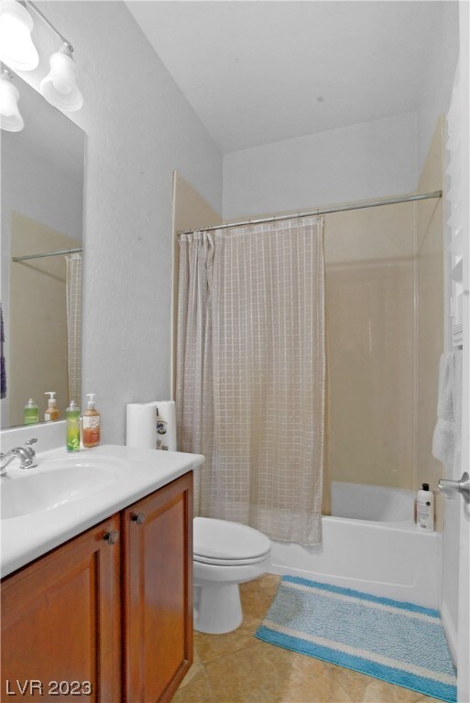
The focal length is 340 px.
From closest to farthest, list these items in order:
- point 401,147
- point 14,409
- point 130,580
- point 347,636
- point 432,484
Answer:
point 130,580 → point 14,409 → point 347,636 → point 432,484 → point 401,147

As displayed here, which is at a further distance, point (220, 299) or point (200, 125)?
point (200, 125)

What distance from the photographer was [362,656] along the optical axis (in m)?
1.42

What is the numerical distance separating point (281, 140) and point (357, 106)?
1.96 feet

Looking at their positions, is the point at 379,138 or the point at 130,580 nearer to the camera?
the point at 130,580

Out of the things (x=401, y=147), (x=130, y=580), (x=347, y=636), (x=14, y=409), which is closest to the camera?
(x=130, y=580)

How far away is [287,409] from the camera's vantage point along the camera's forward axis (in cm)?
192

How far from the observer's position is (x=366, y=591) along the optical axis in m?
1.83

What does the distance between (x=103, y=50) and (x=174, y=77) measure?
2.32 feet

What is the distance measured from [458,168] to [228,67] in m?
1.62

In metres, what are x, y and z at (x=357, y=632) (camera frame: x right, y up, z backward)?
(0.55, -1.26, -1.55)

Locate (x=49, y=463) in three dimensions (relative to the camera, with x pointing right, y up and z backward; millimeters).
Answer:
(-584, -353, -1082)

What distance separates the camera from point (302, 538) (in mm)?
1927

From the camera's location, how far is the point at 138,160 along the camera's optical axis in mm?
1740

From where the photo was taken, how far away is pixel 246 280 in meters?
1.99

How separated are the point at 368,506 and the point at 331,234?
2003 mm

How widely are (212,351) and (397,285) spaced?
4.74 feet

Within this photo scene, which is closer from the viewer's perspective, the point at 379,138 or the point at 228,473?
the point at 228,473

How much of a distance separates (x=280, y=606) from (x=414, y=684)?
24.4 inches

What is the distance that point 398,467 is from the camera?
241 centimetres

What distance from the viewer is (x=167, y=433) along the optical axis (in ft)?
5.81

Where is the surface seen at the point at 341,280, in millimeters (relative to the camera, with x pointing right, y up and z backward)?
(806, 538, -2611)

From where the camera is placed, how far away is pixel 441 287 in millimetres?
1761
